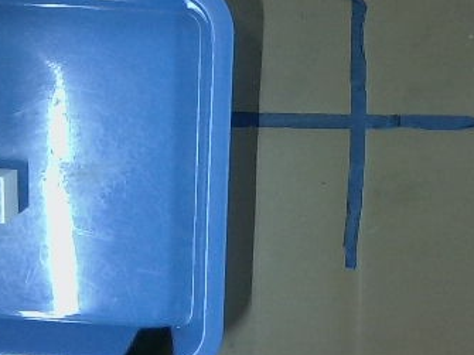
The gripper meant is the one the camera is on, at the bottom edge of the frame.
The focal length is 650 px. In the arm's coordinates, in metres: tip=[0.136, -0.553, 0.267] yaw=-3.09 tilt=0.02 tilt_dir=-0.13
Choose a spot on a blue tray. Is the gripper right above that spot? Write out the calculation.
Blue tray: at (78, 77)
Where the gripper would land: (350, 152)
Gap right in the picture ≈ -0.175 m
Gap up in the picture ≈ 0.053 m
Picture right, in the arm's axes = (cos(yaw), sin(yaw)) = (cos(-3.09), sin(-3.09)) = (-0.999, -0.052)
Picture up, in the arm's axes = (-sin(yaw), cos(yaw)) = (0.052, -0.999)
Move = gap right · picture right + gap up · picture up = -0.175 · (-0.999, -0.052) + 0.053 · (0.052, -0.999) = (0.178, -0.044) m
Target = tip + move = (0.136, -0.553) + (0.178, -0.044) = (0.314, -0.597) m
Length of the move = √(0.178² + (-0.044)²) = 0.183 m
Lined up (within 0.02 m)? 0.183 ≥ 0.02, so no
